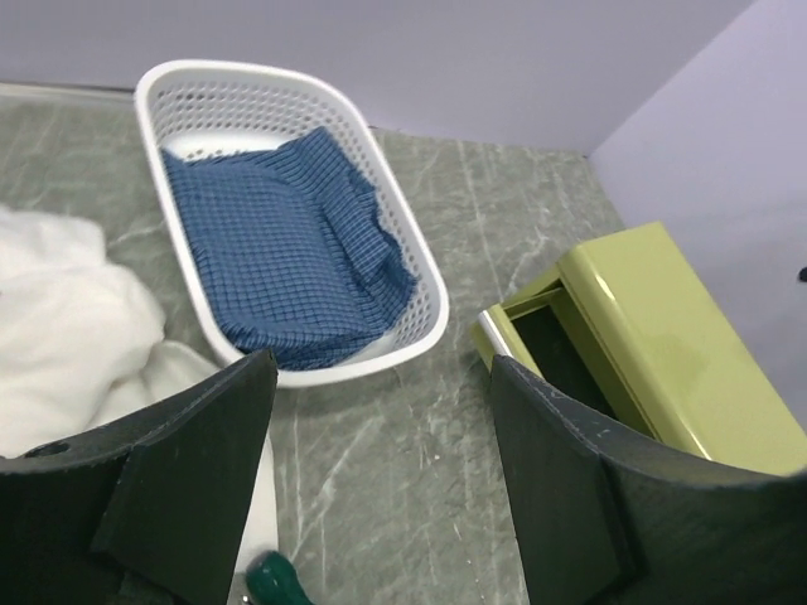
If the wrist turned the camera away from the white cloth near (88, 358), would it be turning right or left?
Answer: Right.
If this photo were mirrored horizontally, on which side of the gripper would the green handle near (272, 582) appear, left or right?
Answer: Right.
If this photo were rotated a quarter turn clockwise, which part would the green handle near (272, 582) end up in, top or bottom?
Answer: Top.
